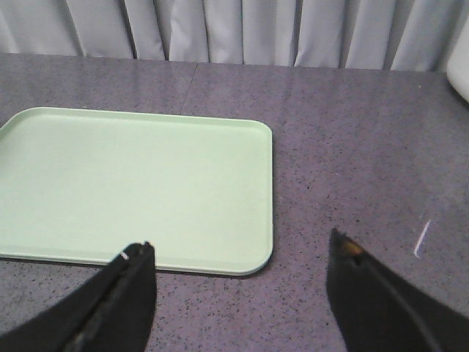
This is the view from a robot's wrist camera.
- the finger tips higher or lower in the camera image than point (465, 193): lower
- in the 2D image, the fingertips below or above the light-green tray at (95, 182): below
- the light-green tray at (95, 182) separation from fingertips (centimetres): 35.7
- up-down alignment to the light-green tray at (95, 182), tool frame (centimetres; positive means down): 9.8
